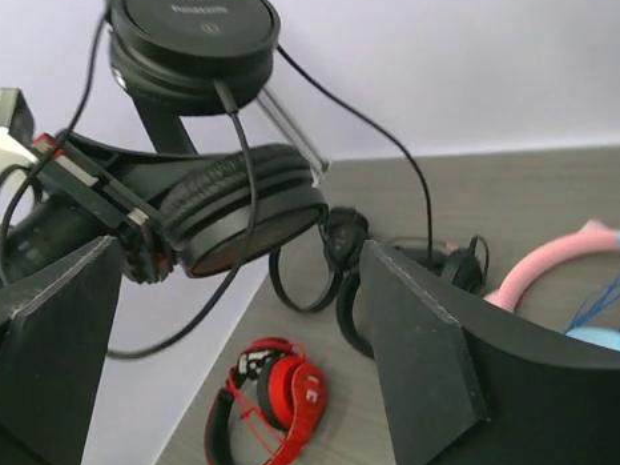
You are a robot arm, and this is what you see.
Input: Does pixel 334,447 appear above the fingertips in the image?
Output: No.
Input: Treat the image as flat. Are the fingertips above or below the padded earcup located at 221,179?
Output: Below.
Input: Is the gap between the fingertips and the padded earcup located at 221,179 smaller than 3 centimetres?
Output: No.
